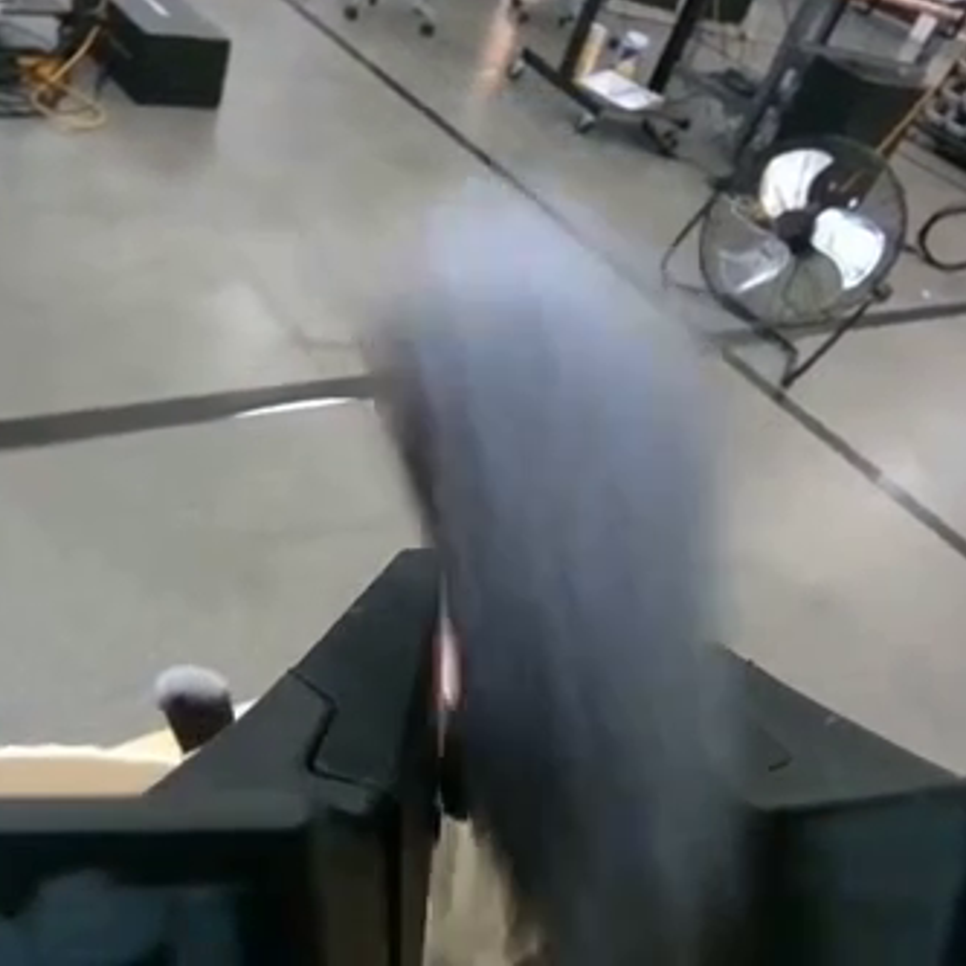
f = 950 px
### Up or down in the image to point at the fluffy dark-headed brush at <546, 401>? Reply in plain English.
Shift up.

